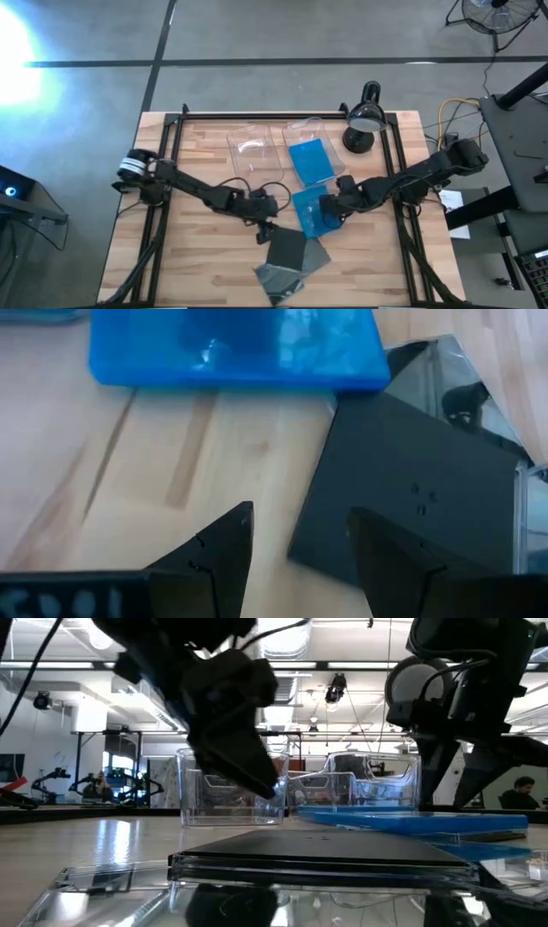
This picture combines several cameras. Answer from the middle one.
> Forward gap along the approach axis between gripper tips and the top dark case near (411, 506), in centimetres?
6.2cm.
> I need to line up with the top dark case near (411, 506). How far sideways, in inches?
Right 3.0in.
